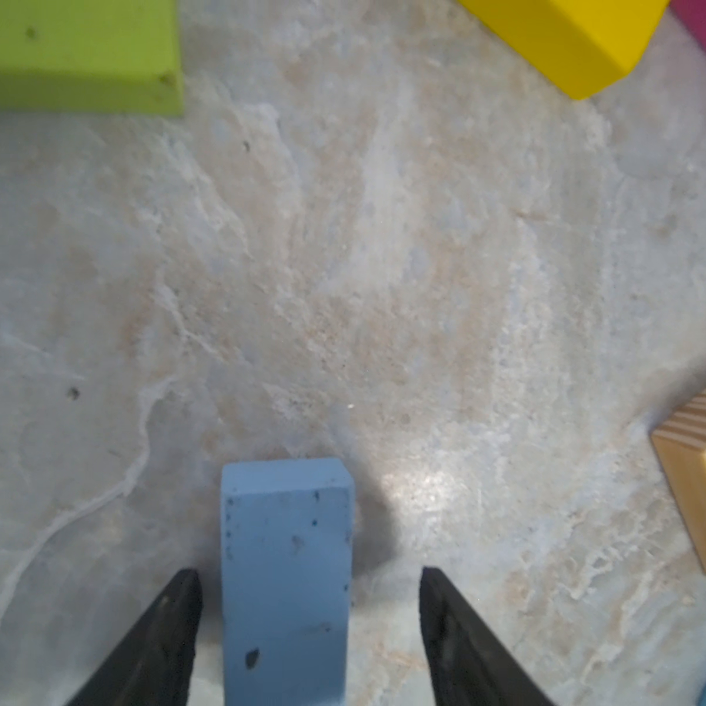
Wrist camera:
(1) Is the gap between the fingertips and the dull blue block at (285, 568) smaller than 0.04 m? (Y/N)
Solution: Y.
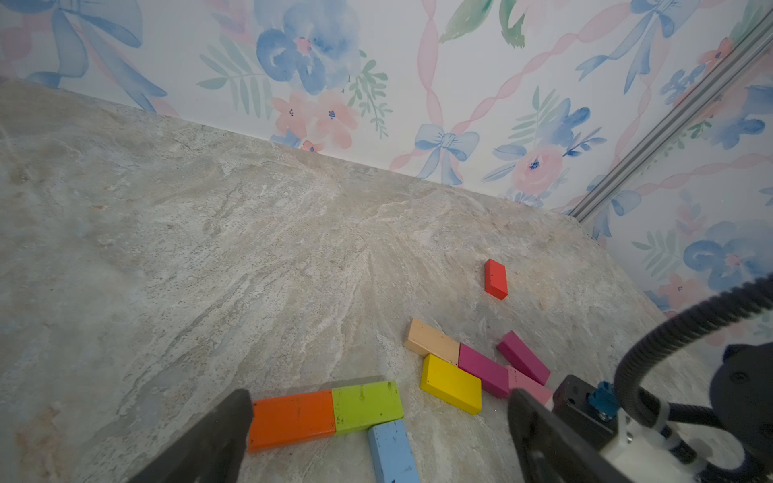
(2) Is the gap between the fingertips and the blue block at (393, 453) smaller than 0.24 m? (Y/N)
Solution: Y.
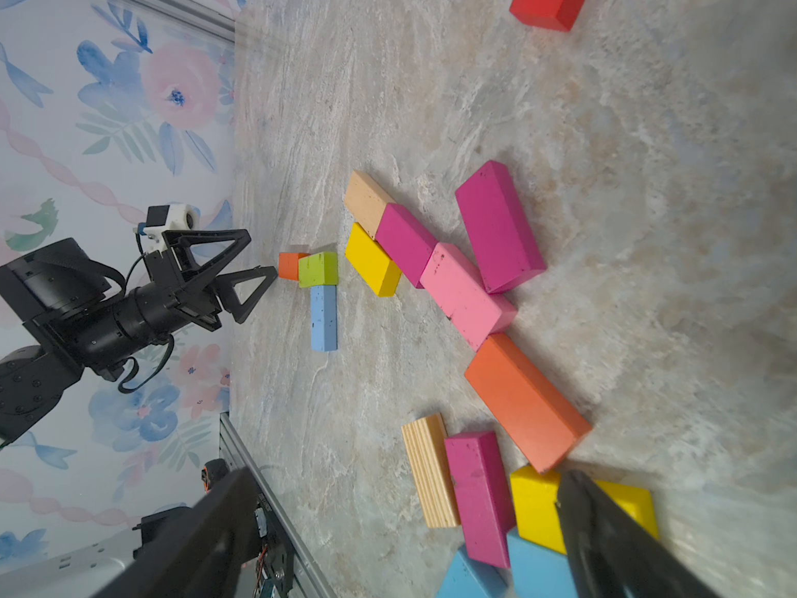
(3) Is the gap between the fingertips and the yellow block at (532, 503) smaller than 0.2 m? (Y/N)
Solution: Y.
